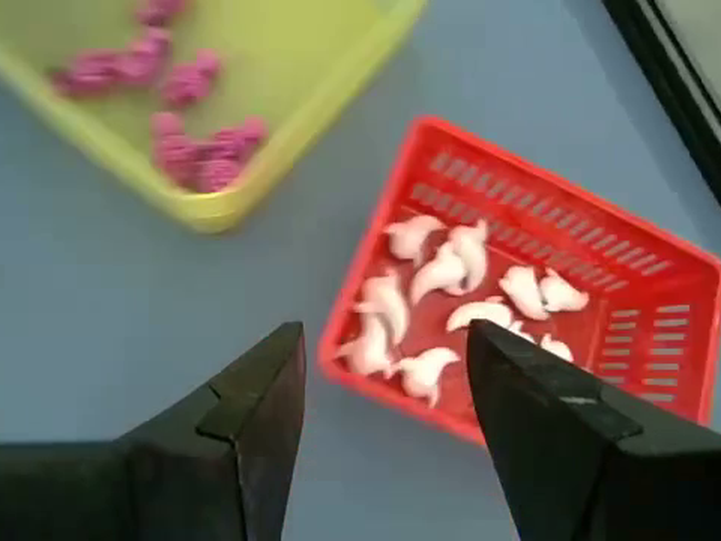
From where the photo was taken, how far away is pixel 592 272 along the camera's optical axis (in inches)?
9.60

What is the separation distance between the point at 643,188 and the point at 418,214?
14.2 cm

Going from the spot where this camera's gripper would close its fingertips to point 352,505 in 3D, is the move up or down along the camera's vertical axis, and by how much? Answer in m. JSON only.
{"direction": "down", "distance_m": 0.081}

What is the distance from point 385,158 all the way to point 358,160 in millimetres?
14

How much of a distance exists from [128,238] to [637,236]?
0.223 metres

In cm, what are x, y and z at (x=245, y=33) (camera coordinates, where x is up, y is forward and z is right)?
(12.3, 25.3, -6.0)

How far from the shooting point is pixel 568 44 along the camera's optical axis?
11.97 inches

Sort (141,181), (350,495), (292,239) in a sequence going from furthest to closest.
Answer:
(292,239) → (350,495) → (141,181)

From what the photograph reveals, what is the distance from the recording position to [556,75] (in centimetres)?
29.6

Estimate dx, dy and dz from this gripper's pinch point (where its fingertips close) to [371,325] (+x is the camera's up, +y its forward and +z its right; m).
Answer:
(-0.006, 0.111, -0.001)

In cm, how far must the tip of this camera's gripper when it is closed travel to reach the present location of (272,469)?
4.1

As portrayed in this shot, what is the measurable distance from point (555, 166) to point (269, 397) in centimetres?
25.2

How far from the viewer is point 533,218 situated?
0.744ft

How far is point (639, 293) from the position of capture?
0.241 m

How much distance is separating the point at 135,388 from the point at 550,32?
304 millimetres

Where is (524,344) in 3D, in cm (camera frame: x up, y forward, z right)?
(-1.4, 9.2, 3.0)

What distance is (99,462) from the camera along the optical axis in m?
0.035

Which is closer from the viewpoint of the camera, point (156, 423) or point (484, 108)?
point (156, 423)

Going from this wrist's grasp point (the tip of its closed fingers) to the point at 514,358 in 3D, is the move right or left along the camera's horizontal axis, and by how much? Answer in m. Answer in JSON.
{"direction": "right", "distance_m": 0.021}

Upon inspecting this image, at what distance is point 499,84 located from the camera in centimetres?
28.4

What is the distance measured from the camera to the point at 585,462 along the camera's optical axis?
0.066 meters

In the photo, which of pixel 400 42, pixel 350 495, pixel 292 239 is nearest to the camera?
pixel 350 495

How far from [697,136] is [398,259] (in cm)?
20.8

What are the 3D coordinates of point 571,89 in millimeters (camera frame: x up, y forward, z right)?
(107, 295, 125)

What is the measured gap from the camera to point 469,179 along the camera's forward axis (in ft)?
0.721

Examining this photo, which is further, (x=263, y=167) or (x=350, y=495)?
(x=350, y=495)

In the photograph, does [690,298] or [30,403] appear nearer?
[30,403]
